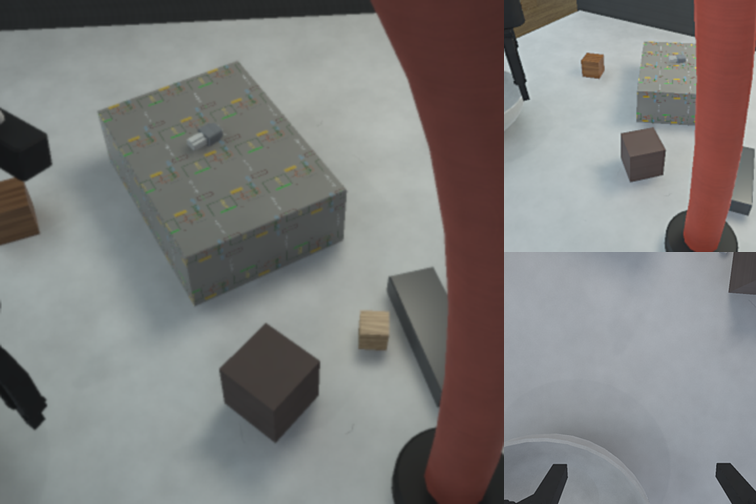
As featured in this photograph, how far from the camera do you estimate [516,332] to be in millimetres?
255

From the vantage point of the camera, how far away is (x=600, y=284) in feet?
0.821

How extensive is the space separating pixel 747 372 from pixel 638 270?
0.156m

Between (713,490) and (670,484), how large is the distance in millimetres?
50

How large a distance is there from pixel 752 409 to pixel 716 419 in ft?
0.131

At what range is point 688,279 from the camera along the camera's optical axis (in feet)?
0.825

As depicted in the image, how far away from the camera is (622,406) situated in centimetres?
27.0

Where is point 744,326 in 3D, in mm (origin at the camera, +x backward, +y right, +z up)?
(-260, 118, 54)

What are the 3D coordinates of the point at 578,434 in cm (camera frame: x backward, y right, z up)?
(-27.4, -5.7, -6.3)

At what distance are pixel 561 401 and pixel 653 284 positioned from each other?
156 mm

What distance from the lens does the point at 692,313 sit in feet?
0.842

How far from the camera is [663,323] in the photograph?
257 millimetres

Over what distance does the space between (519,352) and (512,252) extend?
9.9 cm

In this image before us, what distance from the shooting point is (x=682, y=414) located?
273 mm

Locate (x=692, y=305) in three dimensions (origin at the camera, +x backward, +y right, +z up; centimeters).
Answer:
(-25.5, 6.4, 7.4)

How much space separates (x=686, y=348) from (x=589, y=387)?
0.366 ft

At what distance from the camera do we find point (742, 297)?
10.05 inches

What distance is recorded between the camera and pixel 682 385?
0.268m
